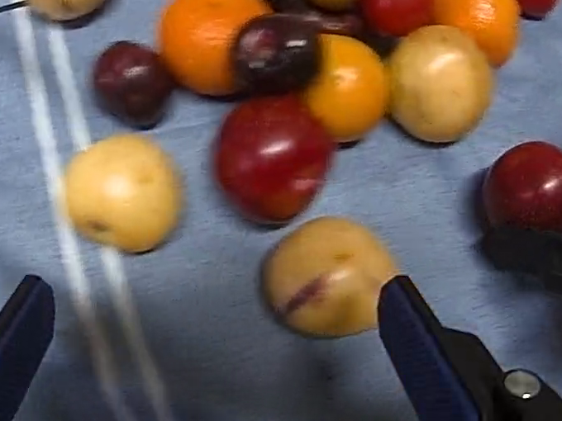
the tan round fruit at 120,186 width, estimated (centimeters):
3.8
viewer distance to the small orange at 202,22 (centimeters):
17.9
the tan-brown round fruit at 326,271 to the small orange at 202,22 dist (centimeters):
9.6
